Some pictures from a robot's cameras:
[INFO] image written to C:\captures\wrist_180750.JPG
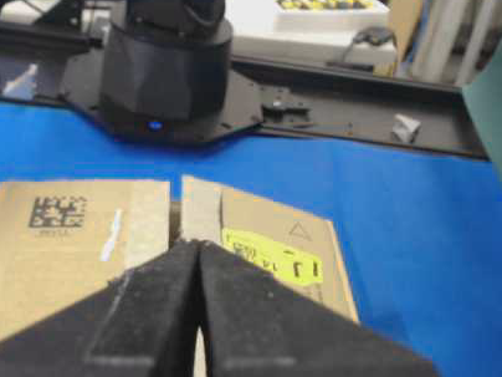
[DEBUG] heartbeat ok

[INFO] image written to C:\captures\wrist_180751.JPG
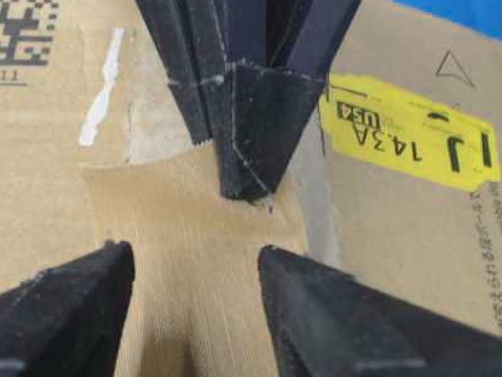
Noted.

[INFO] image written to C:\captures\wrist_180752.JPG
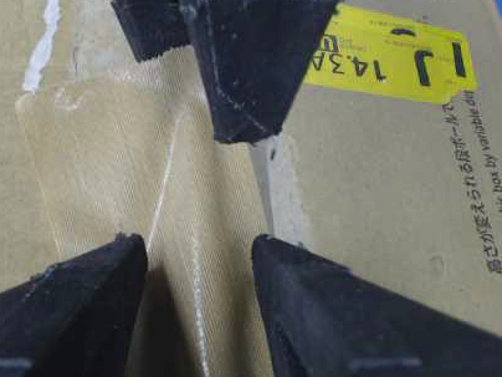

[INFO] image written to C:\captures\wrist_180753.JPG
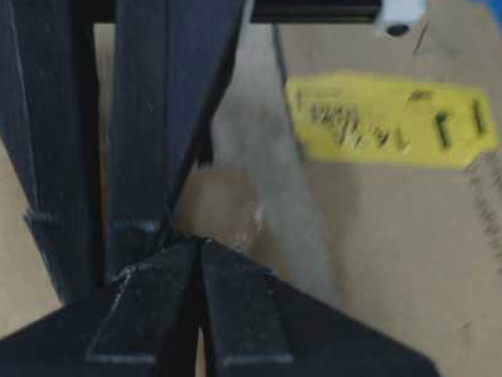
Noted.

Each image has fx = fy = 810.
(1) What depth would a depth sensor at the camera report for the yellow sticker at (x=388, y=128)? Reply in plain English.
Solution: The range from the camera to the yellow sticker at (x=388, y=128) is 23.3 centimetres.
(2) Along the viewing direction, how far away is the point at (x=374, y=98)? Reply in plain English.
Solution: The depth of the point at (x=374, y=98) is 23.9 centimetres.
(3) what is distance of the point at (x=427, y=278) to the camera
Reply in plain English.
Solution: Relative to the camera, the point at (x=427, y=278) sits at a depth of 20.2 centimetres.
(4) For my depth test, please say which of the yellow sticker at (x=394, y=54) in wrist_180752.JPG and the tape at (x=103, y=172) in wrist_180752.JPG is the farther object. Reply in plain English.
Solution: When the yellow sticker at (x=394, y=54) in wrist_180752.JPG and the tape at (x=103, y=172) in wrist_180752.JPG are compared by camera distance, the farther is the yellow sticker.
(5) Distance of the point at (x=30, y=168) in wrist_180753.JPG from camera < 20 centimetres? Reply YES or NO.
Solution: YES
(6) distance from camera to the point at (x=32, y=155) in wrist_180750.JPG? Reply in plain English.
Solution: The image puts the point at (x=32, y=155) in wrist_180750.JPG at a depth of 71.7 centimetres.
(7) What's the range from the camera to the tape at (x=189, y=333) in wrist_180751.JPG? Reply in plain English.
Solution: Along the camera's viewing axis, the tape at (x=189, y=333) in wrist_180751.JPG is 17.5 centimetres out.
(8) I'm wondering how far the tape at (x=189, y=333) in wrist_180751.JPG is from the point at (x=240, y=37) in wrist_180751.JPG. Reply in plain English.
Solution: The distance of the point at (x=240, y=37) in wrist_180751.JPG from the tape at (x=189, y=333) in wrist_180751.JPG is about 6.5 centimetres.
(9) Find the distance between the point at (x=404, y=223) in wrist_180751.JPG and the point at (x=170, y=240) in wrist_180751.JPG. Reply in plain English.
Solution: distance from the point at (x=404, y=223) in wrist_180751.JPG to the point at (x=170, y=240) in wrist_180751.JPG is roughly 7.0 centimetres
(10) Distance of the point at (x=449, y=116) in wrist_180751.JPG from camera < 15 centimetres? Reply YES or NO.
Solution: NO
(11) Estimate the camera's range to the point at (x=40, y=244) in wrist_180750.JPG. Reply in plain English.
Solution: The point at (x=40, y=244) in wrist_180750.JPG sits 43.1 centimetres from the camera.
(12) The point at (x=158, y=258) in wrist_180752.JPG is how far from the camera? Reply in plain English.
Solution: The depth of the point at (x=158, y=258) in wrist_180752.JPG is 17.6 centimetres.
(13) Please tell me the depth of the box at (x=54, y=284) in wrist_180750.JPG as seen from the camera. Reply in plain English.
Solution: The camera is separated from the box at (x=54, y=284) in wrist_180750.JPG by 40.5 centimetres.
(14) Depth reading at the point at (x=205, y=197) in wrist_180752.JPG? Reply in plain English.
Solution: The distance between the camera and the point at (x=205, y=197) in wrist_180752.JPG comes out to 17.6 centimetres.
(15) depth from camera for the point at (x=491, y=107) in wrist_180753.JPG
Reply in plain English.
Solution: The point at (x=491, y=107) in wrist_180753.JPG appears at a camera distance of 25.1 centimetres.
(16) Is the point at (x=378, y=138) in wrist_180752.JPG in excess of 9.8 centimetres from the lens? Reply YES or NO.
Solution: YES
